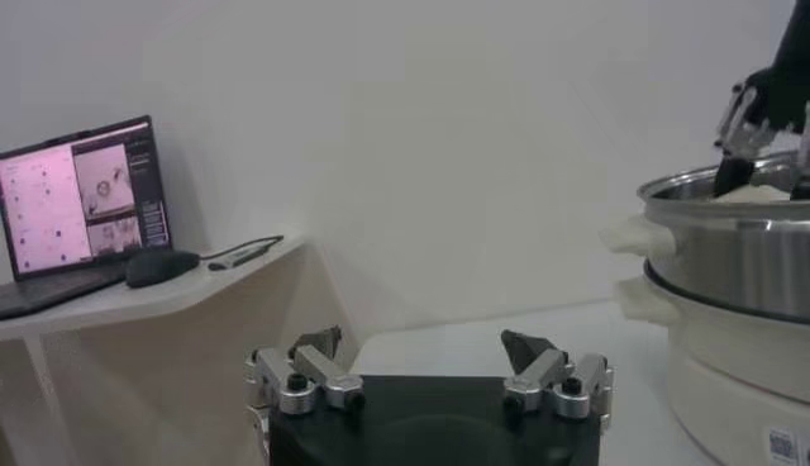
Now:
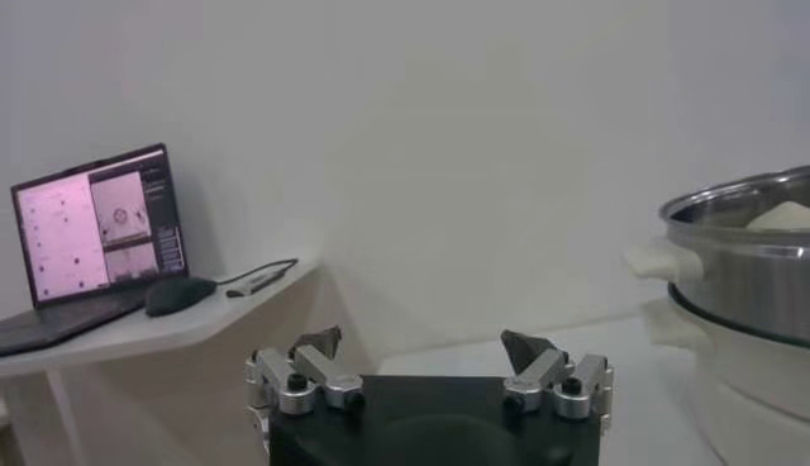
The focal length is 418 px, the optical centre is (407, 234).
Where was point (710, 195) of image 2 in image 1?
[689, 178]
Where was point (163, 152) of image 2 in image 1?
[149, 125]
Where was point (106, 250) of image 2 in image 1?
[89, 223]
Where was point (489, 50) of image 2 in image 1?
[480, 29]
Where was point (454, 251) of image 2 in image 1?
[440, 232]
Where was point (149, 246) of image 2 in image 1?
[133, 220]
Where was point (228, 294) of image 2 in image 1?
[210, 267]
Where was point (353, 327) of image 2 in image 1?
[338, 305]
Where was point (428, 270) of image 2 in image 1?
[414, 250]
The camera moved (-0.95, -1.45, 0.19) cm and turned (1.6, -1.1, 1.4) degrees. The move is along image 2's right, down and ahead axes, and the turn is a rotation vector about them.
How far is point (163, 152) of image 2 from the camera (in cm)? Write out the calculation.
Same point in image 1: (149, 125)
Lens distortion: small
Corrected for the turn = (149, 125) rotated by (-1.6, 1.1, -1.4) degrees = (159, 145)
Disparity in y = 145 - 152 = -7 px, too small to triangulate
Depth ≈ 73.4 cm
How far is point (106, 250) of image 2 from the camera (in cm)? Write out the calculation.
Same point in image 1: (89, 223)
Lens distortion: small
Corrected for the turn = (89, 223) rotated by (-1.6, 1.1, -1.4) degrees = (101, 242)
Disparity in y = 242 - 250 = -8 px, too small to triangulate
Depth ≈ 76.6 cm
